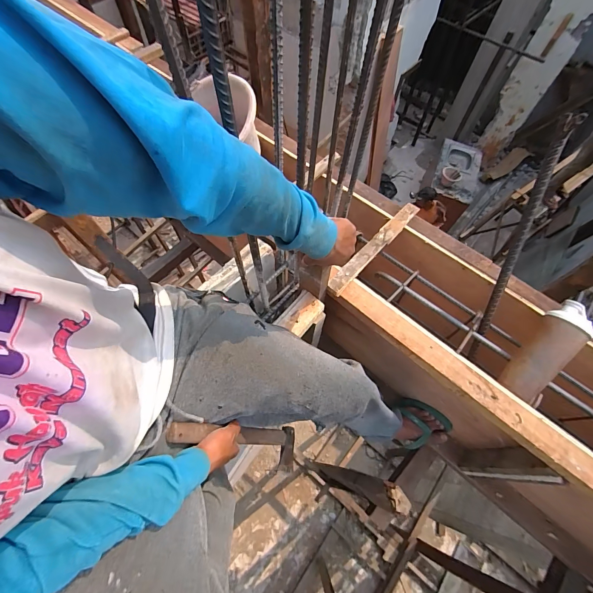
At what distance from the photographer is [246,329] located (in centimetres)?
53.2

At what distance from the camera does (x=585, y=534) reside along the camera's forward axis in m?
0.752

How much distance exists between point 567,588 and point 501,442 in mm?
415

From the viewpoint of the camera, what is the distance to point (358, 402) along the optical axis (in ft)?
1.754

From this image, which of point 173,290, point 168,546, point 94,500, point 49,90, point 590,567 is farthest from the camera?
point 590,567

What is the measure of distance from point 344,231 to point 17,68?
0.378 m

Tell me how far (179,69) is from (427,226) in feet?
2.100

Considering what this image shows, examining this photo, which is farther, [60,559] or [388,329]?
[388,329]

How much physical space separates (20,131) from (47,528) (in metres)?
0.365

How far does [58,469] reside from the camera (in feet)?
0.977

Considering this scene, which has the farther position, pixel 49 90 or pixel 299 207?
pixel 299 207

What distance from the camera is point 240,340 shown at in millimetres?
512

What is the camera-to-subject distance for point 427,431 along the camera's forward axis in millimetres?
865

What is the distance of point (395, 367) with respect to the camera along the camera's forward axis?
856 mm

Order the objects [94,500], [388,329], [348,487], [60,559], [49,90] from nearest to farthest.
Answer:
[49,90] < [60,559] < [94,500] < [388,329] < [348,487]

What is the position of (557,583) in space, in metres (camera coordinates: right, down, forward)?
(0.671, 0.736, 0.800)

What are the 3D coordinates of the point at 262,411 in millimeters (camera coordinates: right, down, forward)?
(-60, 200, 543)

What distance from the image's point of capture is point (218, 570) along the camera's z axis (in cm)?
55.0

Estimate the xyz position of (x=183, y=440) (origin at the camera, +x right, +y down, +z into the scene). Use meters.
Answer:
(-0.177, 0.225, 0.486)

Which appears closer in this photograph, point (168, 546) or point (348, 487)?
point (168, 546)

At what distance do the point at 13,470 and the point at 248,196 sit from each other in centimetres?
29.0

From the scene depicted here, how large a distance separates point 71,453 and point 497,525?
261.6 centimetres

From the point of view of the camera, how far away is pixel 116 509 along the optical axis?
1.209ft
